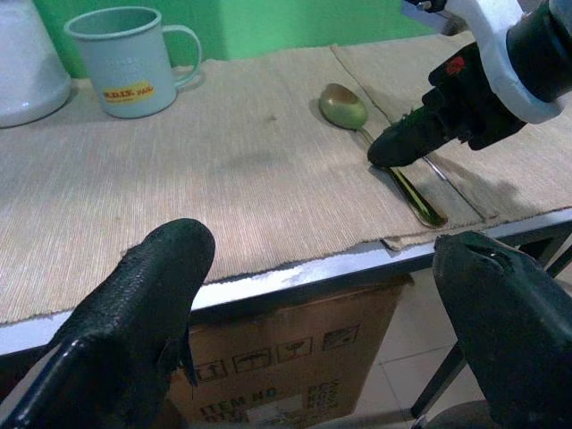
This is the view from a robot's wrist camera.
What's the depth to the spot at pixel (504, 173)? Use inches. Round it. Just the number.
11
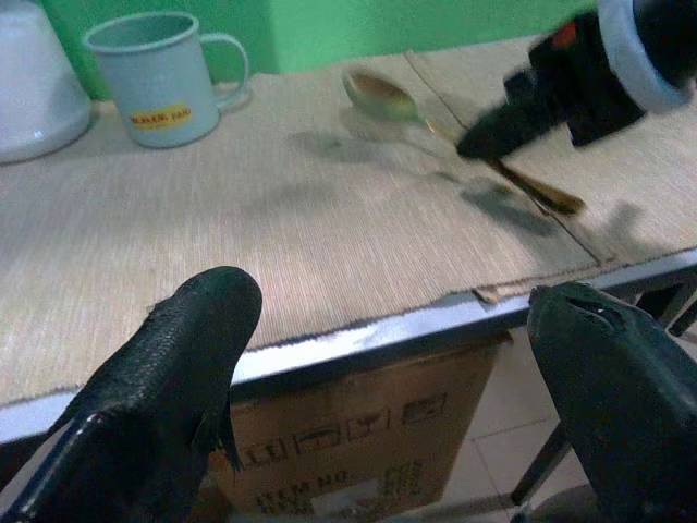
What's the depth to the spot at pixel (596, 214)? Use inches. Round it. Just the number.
11
